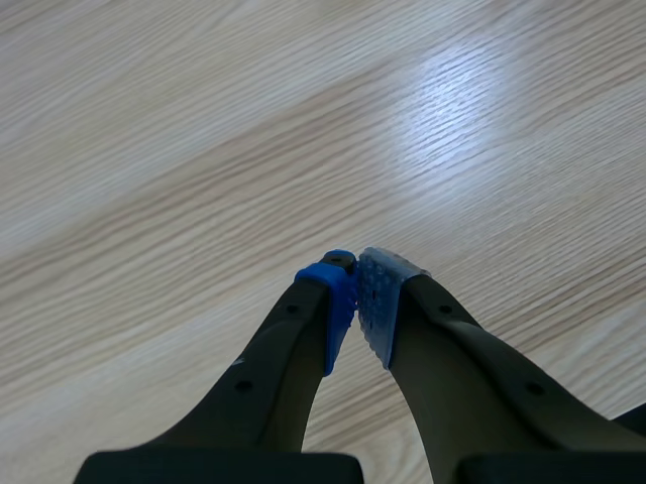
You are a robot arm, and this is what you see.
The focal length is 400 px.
depth of pixel (x=351, y=34) relative to pixel (x=601, y=334), how much more
I need it in cm. A rough figure will do. Answer in JSON.
Answer:
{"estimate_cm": 6}
How far back from the lens is pixel (x=147, y=354)? I need it in cm. A rough figure will do. Answer in JSON.
Answer:
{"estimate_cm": 19}
Pixel (x=594, y=390) nearer to the lens than pixel (x=62, y=77)? Answer in JSON.
Answer:
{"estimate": true}
the depth at pixel (x=460, y=168)? I need it in cm. A rough figure will do. Answer in JSON.
Answer:
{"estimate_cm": 19}
please estimate depth for pixel (x=493, y=425)
I need it in cm. A rough figure will do. Answer in JSON.
Answer:
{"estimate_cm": 8}
